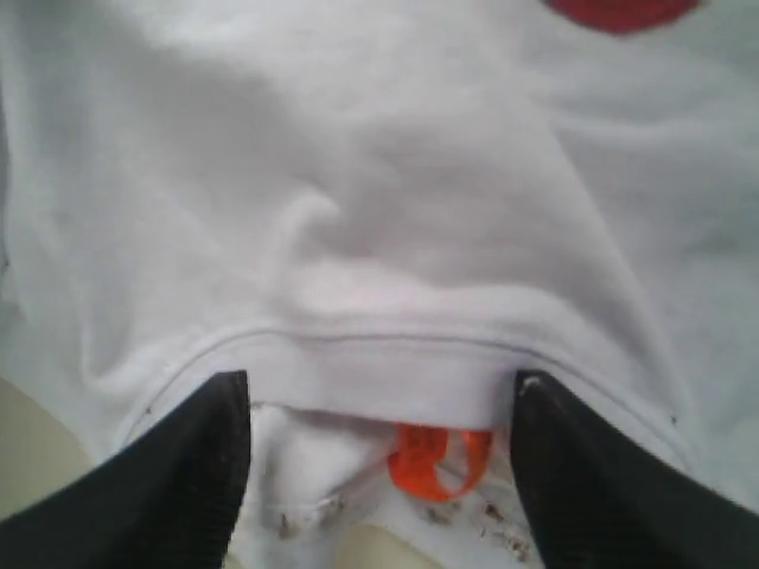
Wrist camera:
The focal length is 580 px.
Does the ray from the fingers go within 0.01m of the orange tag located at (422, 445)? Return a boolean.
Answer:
False
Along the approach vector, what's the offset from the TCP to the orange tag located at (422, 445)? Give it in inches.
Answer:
0.7
